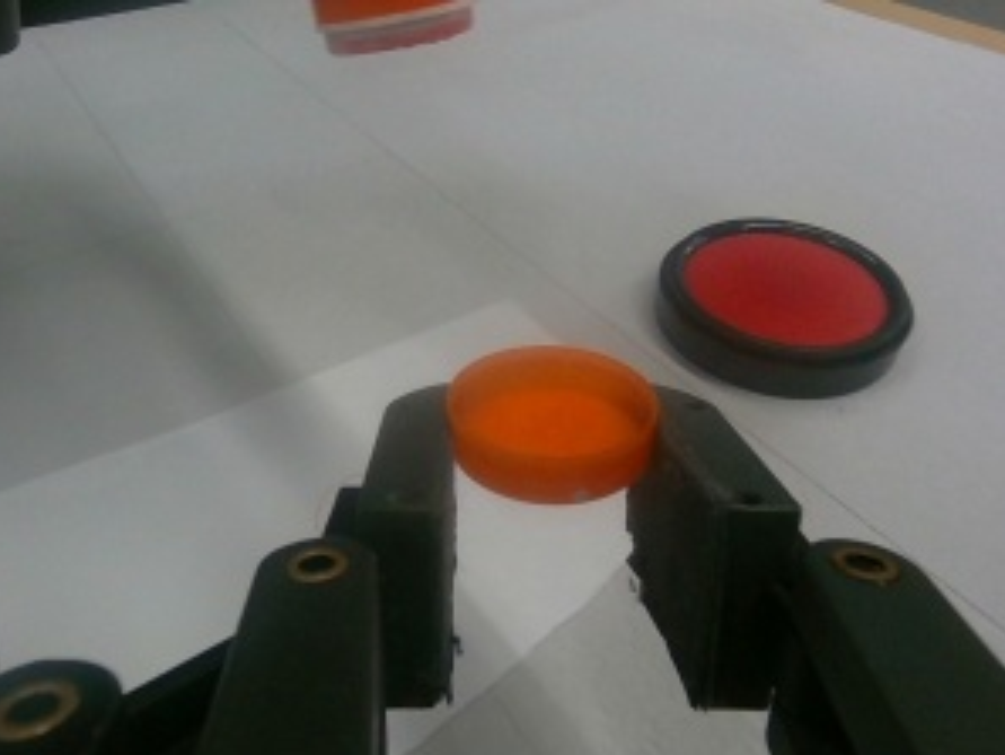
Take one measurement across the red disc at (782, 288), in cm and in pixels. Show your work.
True size ≈ 5.4 cm
Edge pixels: (689, 265), (886, 315)
Size in pixels = √((886 − 689)² + (315 − 265)²) = 203 px
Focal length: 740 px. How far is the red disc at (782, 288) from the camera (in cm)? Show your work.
Distance = focal length × true size ÷ size in pixels = 740 × 5.4 ÷ 203 = 19.7 cm
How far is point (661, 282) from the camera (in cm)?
21.2
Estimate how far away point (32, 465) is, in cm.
18.2
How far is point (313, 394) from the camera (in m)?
0.198
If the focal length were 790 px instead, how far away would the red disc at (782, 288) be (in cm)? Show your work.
Distance = focal length × true size ÷ size in pixels = 790 × 5.4 ÷ 203 = 21.0 cm
